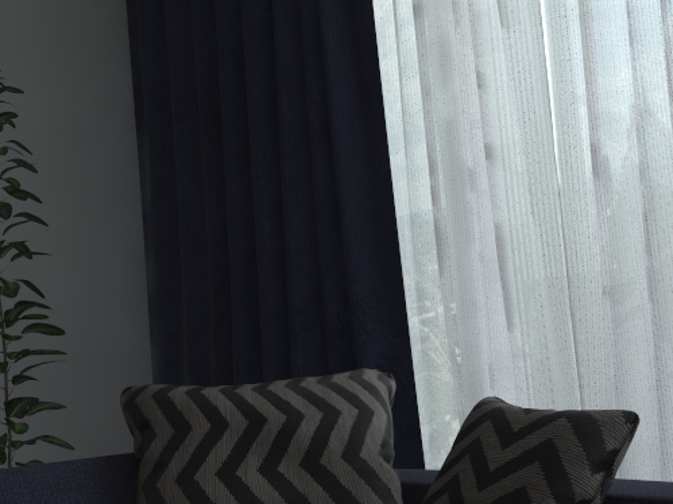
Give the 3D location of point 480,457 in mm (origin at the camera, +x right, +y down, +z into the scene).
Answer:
(256, 364, 2116)

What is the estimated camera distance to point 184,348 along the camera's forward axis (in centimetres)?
453

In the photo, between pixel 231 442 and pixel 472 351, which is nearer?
pixel 231 442

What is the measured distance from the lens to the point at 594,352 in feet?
9.53

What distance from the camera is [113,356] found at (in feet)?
15.1

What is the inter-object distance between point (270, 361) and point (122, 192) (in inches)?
46.9

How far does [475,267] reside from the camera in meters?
3.28

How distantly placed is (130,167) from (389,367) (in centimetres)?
174

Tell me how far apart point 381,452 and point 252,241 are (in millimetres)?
1782

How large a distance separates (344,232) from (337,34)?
61 centimetres

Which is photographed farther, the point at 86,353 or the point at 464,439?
the point at 86,353

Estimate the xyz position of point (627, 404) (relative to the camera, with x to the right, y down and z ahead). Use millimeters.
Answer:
(678, 356, 2777)

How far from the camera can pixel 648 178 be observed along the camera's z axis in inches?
108

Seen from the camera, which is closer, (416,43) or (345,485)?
(345,485)

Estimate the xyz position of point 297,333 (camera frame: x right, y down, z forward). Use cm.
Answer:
(-12, 26, 376)

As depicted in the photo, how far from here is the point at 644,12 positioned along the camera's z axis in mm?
2755

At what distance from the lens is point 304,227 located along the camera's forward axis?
12.4 feet

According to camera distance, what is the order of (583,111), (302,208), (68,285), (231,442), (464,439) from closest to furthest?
1. (464,439)
2. (231,442)
3. (583,111)
4. (302,208)
5. (68,285)

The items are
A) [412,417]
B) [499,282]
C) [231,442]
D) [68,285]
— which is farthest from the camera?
[68,285]

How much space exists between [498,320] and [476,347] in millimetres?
128

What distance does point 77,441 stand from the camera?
449 cm

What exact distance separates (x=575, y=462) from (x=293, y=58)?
2.17 m

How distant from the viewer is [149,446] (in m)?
2.42
